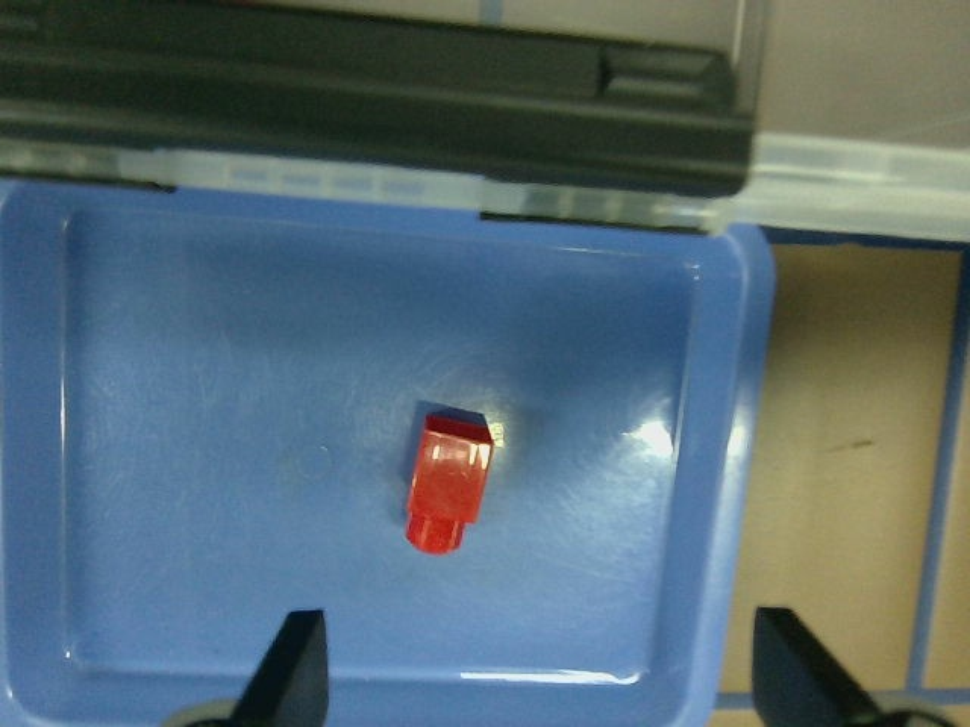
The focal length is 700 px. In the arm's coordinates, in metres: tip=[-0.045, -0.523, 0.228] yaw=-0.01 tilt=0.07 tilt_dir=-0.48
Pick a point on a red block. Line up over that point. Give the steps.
Red block: pixel (456, 447)
Where the gripper would land: (492, 440)
Error right in the image ≈ -0.016 m
Error up in the image ≈ -0.002 m
Image right, in the arm's axes = (cos(yaw), sin(yaw)) = (cos(-0.01), sin(-0.01)) = (1.000, -0.010)
Image up, in the arm's axes = (-sin(yaw), cos(yaw)) = (0.010, 1.000)
Move = error right × image right + error up × image up = -0.016 × (1.000, -0.010) + (-0.002) × (0.010, 1.000) = (-0.016, -0.002) m
New position = tip + move = (-0.045, -0.523) + (-0.016, -0.002) = (-0.061, -0.525) m
Distance to move = √((-0.016)² + (-0.002)²) = 0.016 m
Already lined up (within 0.02 m)? 0.016 < 0.02, so yes
